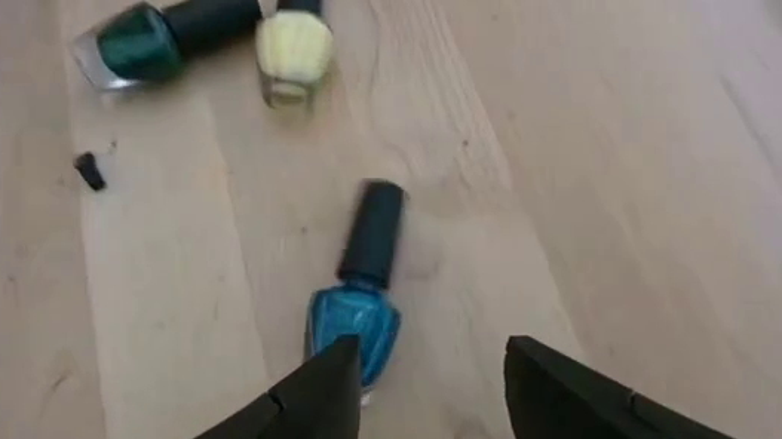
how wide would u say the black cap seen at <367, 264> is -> 1.4 centimeters
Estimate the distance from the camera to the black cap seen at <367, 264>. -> 14.0 centimeters
